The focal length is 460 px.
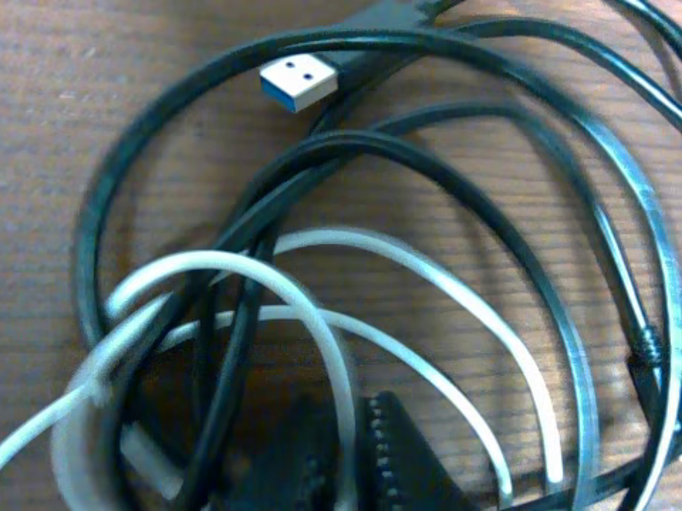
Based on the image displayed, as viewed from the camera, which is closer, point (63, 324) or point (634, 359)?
point (63, 324)

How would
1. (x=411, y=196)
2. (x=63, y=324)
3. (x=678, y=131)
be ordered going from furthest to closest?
(x=678, y=131), (x=411, y=196), (x=63, y=324)

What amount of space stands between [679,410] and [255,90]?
0.134 meters

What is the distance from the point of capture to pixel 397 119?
0.361ft

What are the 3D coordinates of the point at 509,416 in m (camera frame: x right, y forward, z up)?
(0.042, 0.113, -0.040)

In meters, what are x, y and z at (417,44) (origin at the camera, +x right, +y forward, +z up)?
(0.018, 0.108, 0.050)

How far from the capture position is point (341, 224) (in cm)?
10.6

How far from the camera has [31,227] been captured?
9.0 cm

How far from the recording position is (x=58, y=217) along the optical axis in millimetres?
91

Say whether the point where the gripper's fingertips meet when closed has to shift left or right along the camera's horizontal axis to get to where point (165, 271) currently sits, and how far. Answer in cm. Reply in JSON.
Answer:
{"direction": "left", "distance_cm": 3.5}

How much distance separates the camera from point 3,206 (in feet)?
0.291

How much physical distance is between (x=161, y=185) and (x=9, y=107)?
0.032m

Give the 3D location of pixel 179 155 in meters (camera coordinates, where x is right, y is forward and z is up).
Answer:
(-0.034, 0.098, 0.021)

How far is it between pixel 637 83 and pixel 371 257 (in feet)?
0.312

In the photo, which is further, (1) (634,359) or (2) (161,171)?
(1) (634,359)

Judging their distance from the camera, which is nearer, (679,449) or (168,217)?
(168,217)

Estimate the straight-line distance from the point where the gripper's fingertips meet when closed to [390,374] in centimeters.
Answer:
1.7

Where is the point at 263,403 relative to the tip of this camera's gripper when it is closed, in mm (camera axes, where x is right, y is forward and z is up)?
(-17, 3, 2)

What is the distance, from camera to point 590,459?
114mm

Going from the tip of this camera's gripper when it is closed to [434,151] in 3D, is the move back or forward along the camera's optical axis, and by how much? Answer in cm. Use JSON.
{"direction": "forward", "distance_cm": 1.8}

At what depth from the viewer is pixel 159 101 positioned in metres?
0.097

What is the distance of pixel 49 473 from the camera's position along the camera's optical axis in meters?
0.087

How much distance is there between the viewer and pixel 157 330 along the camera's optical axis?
90mm

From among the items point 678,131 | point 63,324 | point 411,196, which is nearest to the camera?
point 63,324

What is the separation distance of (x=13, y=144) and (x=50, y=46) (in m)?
0.021

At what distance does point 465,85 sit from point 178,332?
0.091 metres

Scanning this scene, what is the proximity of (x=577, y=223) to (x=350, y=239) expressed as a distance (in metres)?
0.064
